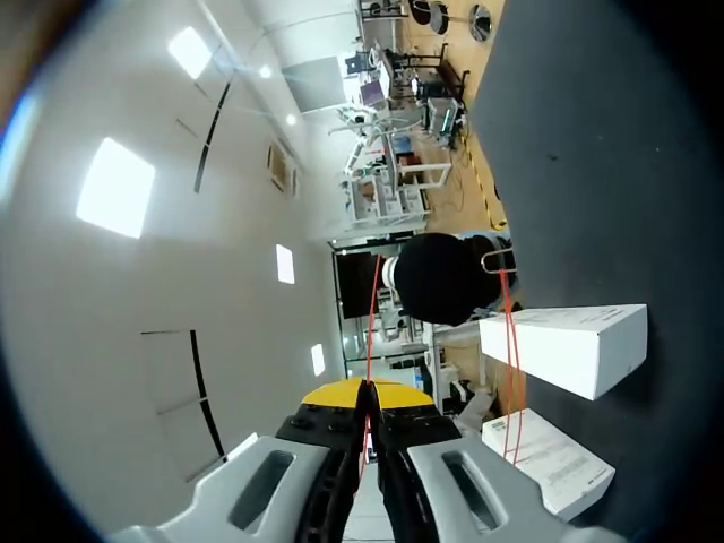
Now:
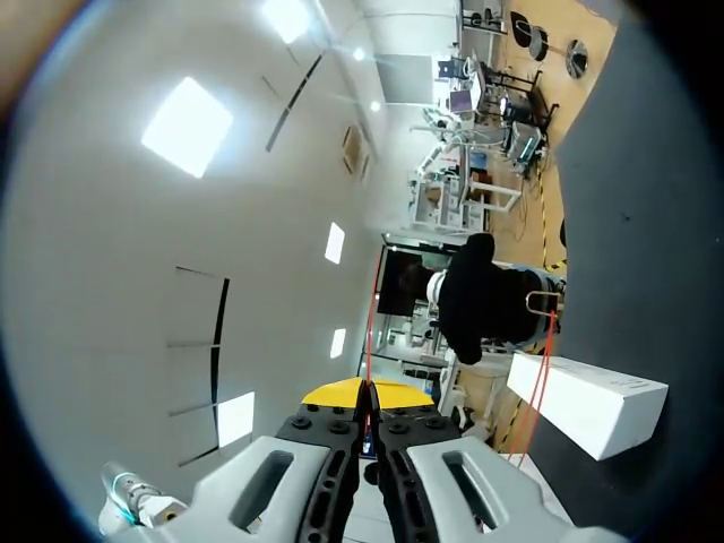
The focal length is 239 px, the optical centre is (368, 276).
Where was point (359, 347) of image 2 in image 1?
[339, 357]
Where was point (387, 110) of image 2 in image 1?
[303, 120]
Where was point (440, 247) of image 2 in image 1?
[387, 238]
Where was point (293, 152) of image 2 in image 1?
[221, 186]
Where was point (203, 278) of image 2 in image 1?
[170, 337]
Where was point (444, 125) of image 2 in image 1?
[361, 120]
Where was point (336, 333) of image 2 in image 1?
[313, 350]
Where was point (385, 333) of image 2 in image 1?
[360, 335]
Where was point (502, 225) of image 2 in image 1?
[441, 200]
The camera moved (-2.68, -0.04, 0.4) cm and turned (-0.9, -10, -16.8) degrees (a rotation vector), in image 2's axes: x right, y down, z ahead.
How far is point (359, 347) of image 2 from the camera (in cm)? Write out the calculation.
Match in image 1: (339, 357)
Lens distortion: small
Corrected for the turn = (339, 357) rotated by (0.9, 10, 16.8) degrees = (359, 346)
Disparity in y = 346 - 347 = -1 px, too small to triangulate
Estimated depth ≈ 636.4 cm
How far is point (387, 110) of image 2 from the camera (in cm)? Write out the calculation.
Match in image 1: (303, 120)
Lens distortion: too large to triangulate
Estimated depth ≈ 500.3 cm
